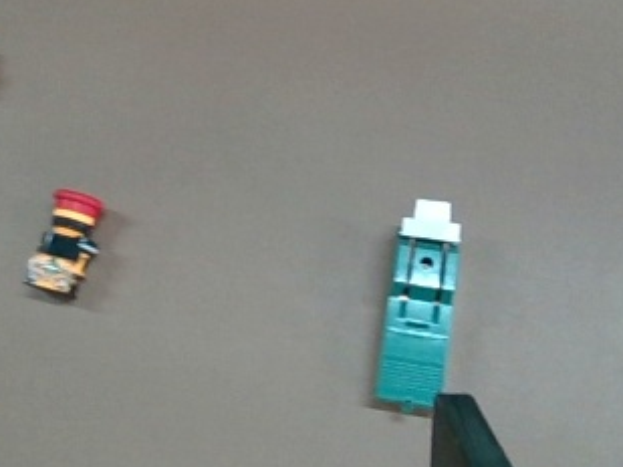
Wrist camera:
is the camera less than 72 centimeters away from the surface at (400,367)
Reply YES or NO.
YES
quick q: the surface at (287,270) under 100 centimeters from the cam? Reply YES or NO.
YES
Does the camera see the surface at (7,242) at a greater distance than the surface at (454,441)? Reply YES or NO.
YES
